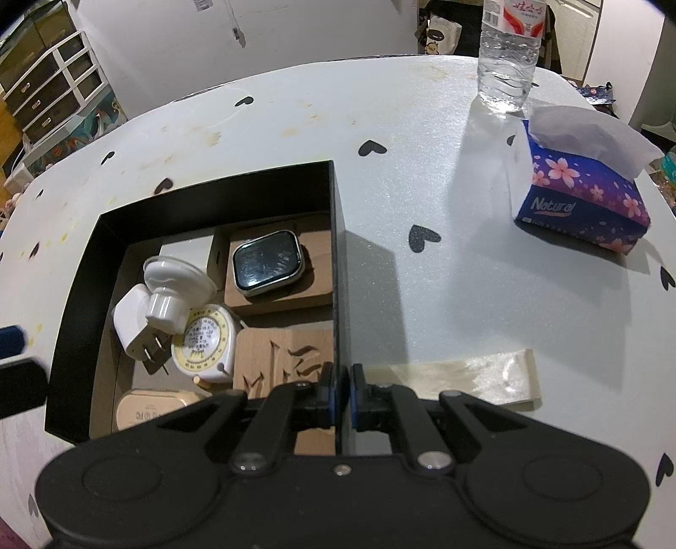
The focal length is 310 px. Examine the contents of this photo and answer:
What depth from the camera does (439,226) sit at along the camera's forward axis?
0.229 metres

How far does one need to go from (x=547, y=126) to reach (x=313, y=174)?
0.569ft

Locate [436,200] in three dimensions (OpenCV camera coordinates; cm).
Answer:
(7.5, -7.5, 24.1)

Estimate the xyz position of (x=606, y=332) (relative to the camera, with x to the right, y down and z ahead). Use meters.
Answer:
(0.195, 0.029, 0.172)

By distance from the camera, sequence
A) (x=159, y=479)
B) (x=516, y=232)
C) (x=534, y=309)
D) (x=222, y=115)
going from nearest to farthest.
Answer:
(x=159, y=479) → (x=534, y=309) → (x=516, y=232) → (x=222, y=115)

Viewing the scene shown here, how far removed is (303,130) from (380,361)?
0.847ft

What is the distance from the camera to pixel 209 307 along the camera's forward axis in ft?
0.651

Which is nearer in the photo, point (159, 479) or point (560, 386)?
point (159, 479)

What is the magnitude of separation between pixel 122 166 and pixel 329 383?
45.6 cm

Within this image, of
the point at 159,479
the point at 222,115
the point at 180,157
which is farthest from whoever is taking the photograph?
the point at 222,115

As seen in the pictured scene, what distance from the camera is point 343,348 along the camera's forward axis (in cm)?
14.2

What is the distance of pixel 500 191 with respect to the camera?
23.9 cm

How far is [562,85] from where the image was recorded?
13.14 inches

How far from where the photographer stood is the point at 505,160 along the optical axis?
257 mm

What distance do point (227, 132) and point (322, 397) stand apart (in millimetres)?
354

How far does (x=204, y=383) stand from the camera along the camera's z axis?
18.1 cm

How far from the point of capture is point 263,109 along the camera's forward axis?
343 mm

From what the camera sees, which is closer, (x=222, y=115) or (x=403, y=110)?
(x=403, y=110)

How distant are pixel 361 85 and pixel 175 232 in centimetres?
29.7

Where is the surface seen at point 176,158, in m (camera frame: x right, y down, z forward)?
(-0.207, -0.166, 0.323)

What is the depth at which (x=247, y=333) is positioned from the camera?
0.601 ft

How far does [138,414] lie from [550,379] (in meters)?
0.257
